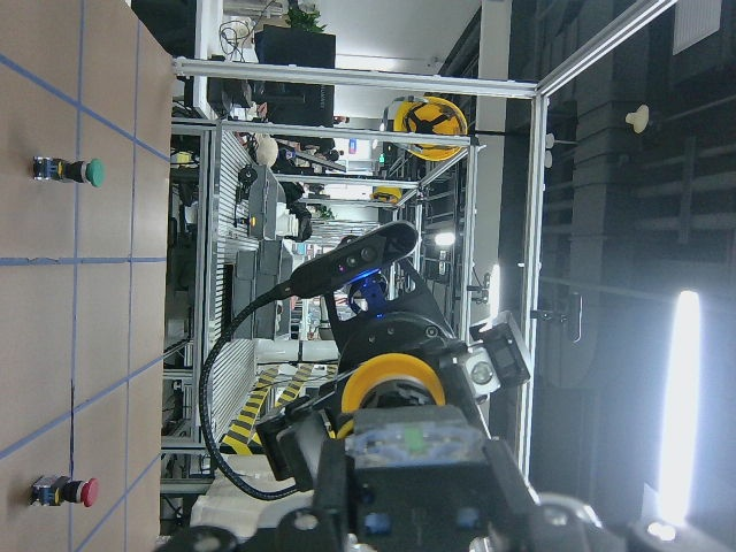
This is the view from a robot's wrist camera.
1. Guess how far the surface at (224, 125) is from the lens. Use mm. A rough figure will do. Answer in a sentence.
Relative to the camera, the surface at (224, 125) sits at a depth of 1843 mm.
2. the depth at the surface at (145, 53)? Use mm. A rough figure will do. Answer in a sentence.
Along the camera's viewing axis, the surface at (145, 53) is 1101 mm out.
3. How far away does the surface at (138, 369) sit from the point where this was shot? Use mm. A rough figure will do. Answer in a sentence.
From the look of it, the surface at (138, 369) is 1145 mm from the camera.
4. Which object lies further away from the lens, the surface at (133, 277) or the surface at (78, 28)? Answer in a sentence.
In terms of distance to the camera, between the surface at (133, 277) and the surface at (78, 28) the larger belongs to the surface at (133, 277).
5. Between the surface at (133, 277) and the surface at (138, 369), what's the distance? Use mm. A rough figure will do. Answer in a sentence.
Between the surface at (133, 277) and the surface at (138, 369), the distance is 204 mm.
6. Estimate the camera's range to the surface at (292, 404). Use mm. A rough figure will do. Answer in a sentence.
From the viewpoint of this photo, the surface at (292, 404) is 270 mm away.
